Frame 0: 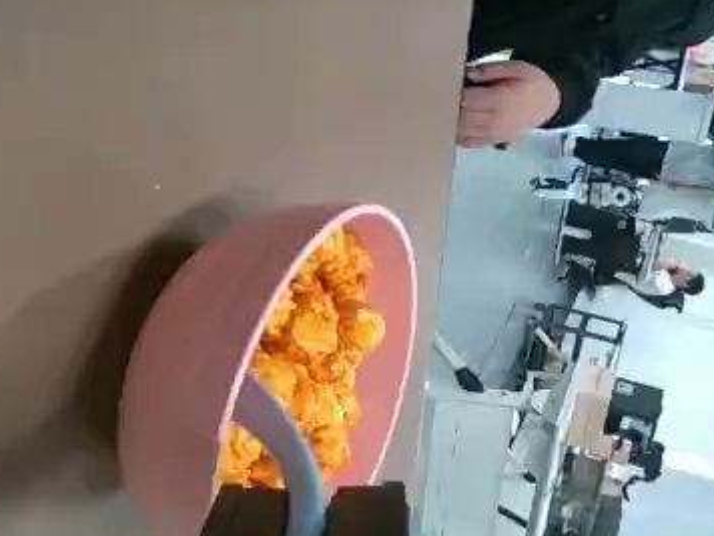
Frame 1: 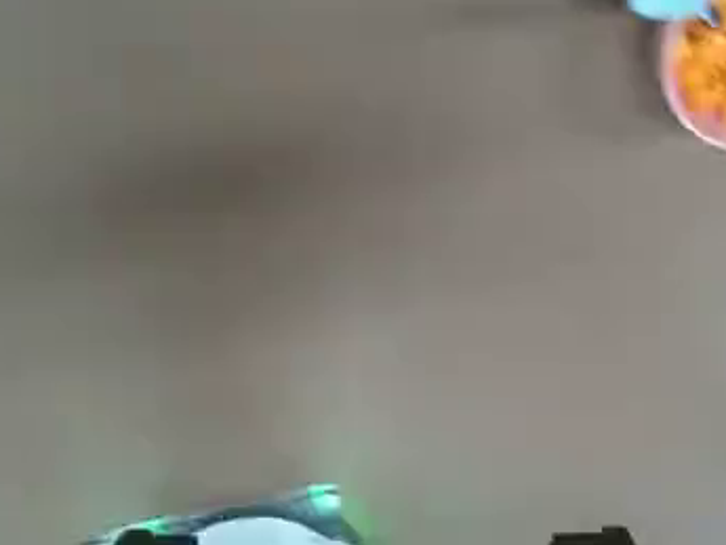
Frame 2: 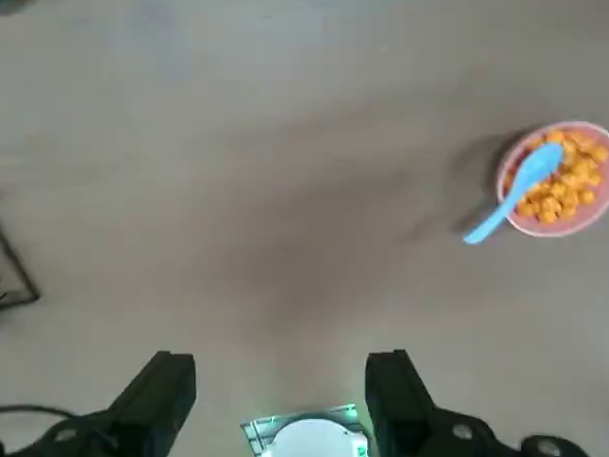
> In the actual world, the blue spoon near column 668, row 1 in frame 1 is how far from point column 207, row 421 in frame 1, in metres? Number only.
0.420
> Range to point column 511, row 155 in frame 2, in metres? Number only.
0.437
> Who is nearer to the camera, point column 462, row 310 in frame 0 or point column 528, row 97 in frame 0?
point column 528, row 97 in frame 0
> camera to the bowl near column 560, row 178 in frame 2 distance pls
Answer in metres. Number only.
0.459
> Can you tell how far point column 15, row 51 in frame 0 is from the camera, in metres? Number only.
0.175
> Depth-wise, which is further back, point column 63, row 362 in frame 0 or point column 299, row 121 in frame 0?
point column 299, row 121 in frame 0
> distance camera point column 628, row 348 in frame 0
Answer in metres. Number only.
7.249
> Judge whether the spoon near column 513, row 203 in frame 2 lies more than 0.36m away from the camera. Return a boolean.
true
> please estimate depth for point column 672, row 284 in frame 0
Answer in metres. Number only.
6.859
